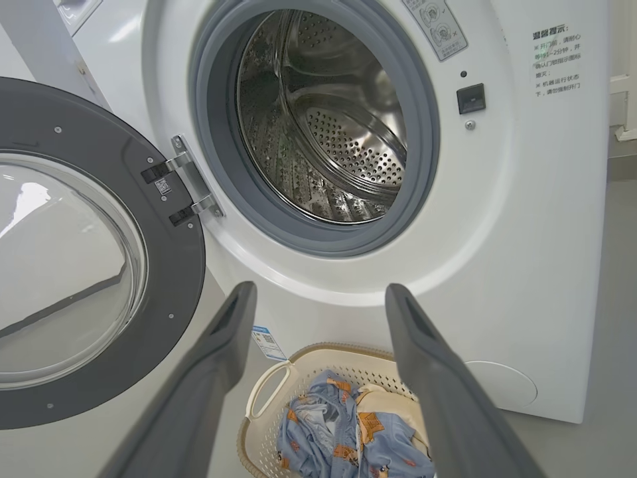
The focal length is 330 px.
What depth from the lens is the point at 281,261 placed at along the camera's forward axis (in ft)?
1.75

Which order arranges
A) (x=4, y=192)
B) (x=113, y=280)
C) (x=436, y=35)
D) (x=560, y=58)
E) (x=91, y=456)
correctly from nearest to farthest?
(x=560, y=58)
(x=436, y=35)
(x=4, y=192)
(x=113, y=280)
(x=91, y=456)

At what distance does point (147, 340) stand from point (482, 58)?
557 millimetres

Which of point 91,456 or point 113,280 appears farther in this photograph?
point 91,456

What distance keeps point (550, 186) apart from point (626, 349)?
0.43m

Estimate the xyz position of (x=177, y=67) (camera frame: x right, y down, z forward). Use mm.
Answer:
(-183, -222, 410)

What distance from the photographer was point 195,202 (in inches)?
19.89

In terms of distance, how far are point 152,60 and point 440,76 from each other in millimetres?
365

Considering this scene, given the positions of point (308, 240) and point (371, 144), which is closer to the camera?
point (308, 240)

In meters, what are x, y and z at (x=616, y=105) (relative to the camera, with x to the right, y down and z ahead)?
(0.779, -0.350, 0.834)

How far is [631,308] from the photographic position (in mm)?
562

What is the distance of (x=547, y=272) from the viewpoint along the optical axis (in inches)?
12.61

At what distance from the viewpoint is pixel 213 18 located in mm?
349

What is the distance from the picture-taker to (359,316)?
1.635ft

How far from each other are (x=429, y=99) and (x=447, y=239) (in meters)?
0.15

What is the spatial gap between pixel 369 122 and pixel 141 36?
0.42m

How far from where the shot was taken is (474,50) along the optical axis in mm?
260

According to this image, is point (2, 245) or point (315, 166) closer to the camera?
point (2, 245)

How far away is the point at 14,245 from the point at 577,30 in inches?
24.00

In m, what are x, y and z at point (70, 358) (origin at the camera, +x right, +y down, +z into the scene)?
(-0.359, 0.172, 0.449)

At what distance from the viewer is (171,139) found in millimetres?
477

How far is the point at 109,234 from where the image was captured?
1.418 feet

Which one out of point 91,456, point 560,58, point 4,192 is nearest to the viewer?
point 560,58
